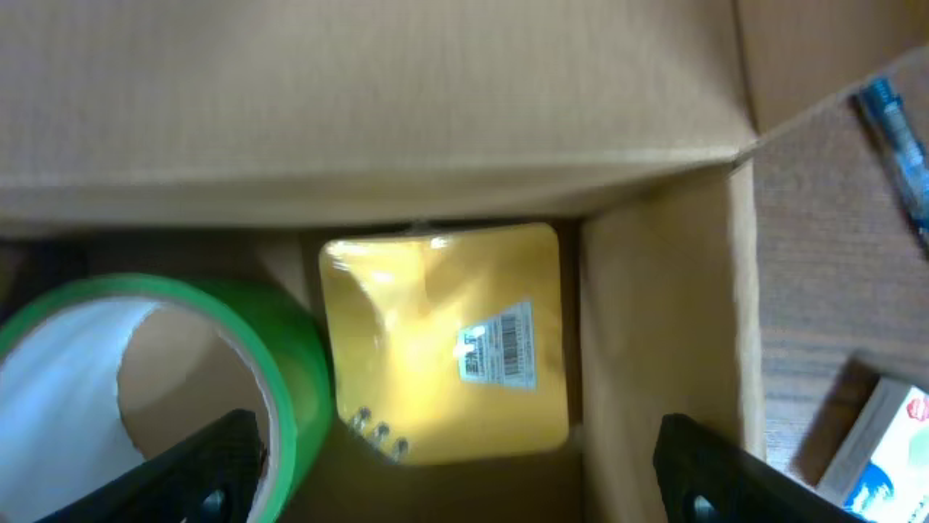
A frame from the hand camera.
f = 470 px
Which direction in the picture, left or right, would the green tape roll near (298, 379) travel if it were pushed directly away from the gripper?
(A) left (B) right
A

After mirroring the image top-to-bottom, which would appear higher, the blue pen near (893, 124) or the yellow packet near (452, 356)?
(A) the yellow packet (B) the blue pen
A

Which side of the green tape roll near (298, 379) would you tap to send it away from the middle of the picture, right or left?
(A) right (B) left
A

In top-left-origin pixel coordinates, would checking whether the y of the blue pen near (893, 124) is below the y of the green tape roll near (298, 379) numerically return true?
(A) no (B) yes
B

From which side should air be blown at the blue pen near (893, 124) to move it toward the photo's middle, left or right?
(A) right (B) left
A

